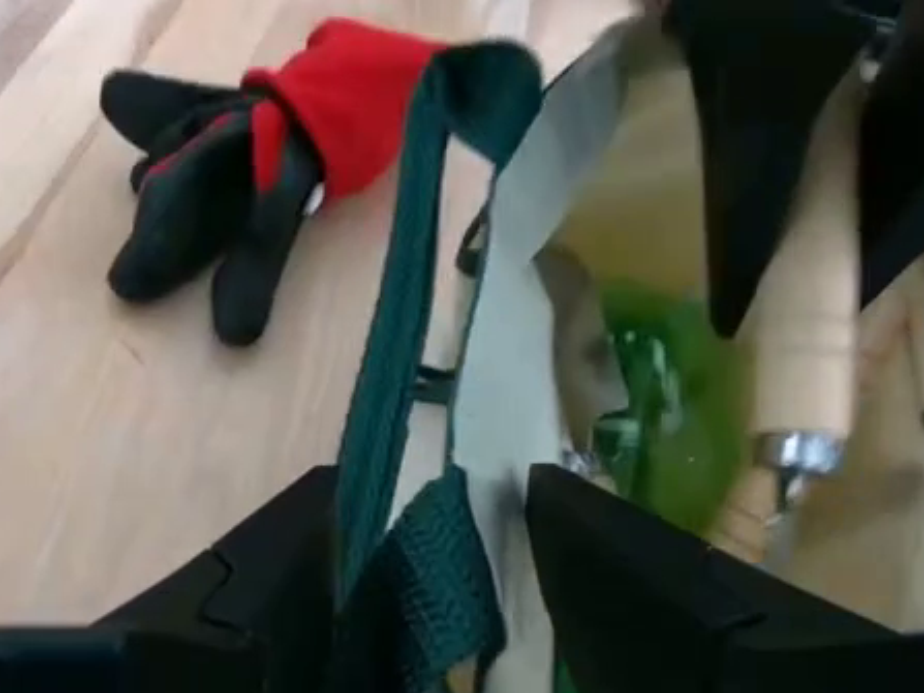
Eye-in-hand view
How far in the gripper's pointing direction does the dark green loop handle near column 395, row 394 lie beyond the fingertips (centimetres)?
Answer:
1.7 centimetres
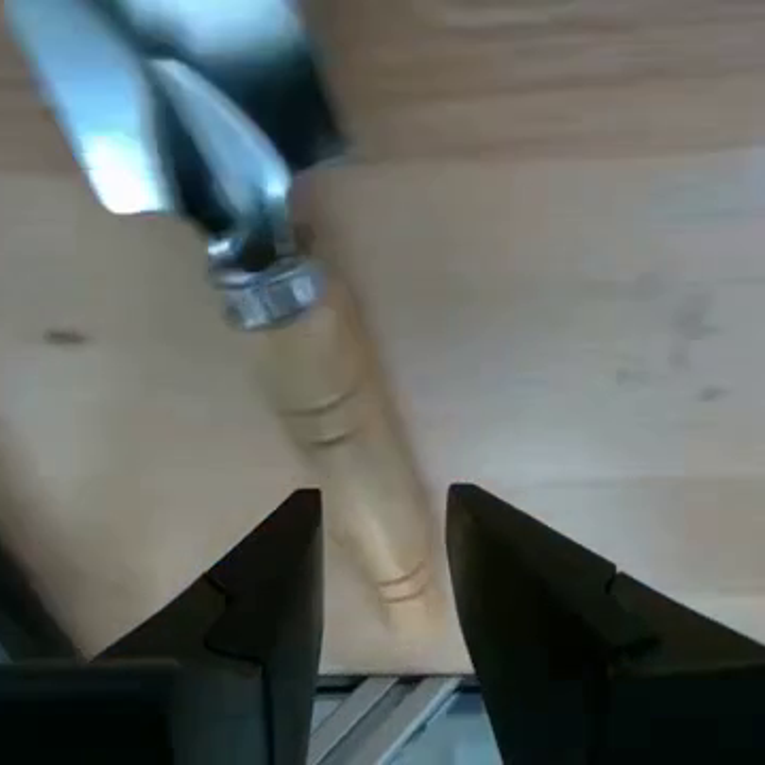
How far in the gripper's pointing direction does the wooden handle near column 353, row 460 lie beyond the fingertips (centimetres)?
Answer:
1.5 centimetres
